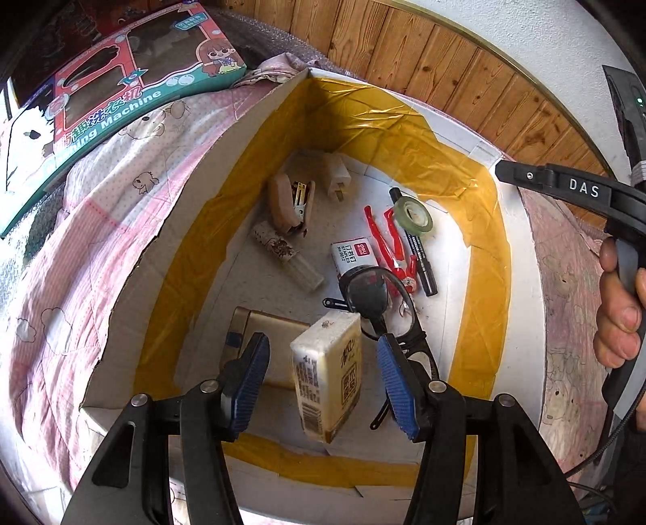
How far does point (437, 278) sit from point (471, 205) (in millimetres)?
101

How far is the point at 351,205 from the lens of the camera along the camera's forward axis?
10.46 inches

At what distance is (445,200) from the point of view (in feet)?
0.914

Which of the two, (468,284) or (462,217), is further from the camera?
(462,217)

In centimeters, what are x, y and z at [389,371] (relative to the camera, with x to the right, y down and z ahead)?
(2.8, 4.1, 9.7)

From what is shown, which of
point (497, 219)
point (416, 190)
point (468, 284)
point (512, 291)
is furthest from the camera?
point (416, 190)

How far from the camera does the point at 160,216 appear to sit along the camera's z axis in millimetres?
224

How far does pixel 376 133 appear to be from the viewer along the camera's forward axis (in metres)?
0.232

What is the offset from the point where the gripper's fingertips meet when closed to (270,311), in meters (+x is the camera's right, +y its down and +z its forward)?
(-0.044, -0.002, 0.076)

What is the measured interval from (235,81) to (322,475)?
0.478 metres

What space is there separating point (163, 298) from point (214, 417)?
0.277 ft

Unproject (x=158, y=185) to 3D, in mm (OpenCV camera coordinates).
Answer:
(-197, -107, 237)

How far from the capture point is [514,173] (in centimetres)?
13.6

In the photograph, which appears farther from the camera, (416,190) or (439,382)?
(416,190)

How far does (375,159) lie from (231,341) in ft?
0.805

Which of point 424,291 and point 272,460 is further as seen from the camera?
point 424,291

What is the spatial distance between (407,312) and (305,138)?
223mm

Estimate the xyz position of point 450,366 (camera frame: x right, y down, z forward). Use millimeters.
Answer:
(125, 90, 207)

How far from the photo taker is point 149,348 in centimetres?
10.9

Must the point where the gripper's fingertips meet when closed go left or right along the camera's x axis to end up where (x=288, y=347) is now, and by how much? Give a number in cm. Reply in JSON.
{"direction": "left", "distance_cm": 2.2}

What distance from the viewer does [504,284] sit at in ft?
0.534

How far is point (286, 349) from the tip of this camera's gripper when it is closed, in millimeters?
34

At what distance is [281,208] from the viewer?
0.219m

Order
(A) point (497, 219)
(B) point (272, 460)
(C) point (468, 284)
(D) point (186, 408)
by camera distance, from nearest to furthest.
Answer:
(D) point (186, 408), (B) point (272, 460), (A) point (497, 219), (C) point (468, 284)

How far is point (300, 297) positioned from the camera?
0.709 feet

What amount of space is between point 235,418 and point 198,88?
398 mm

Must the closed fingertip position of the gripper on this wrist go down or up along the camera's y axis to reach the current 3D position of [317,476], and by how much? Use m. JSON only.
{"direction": "down", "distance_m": 0.078}
